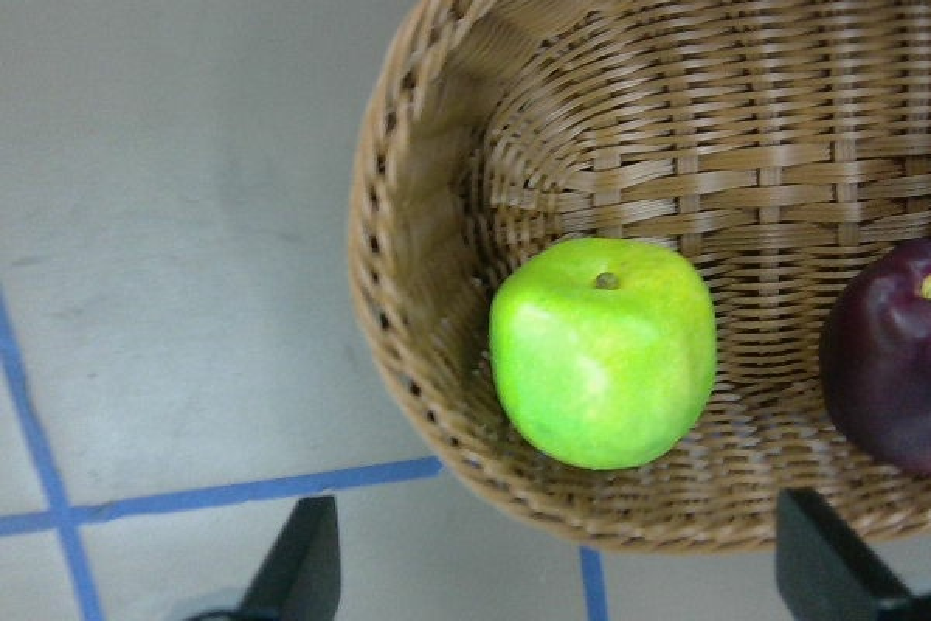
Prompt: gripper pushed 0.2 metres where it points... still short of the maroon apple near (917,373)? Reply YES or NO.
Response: NO.

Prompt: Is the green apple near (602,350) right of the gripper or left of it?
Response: Should be right.

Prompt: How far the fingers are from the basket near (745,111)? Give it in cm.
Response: My estimate: 18.8 centimetres.

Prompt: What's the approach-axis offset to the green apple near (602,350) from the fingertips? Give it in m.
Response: 0.078 metres or so.

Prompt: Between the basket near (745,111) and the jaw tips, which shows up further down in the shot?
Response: In the shot, the jaw tips appear further down.

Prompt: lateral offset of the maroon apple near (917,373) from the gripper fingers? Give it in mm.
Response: For the maroon apple near (917,373): 132 millimetres right.

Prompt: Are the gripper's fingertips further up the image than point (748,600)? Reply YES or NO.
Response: YES.

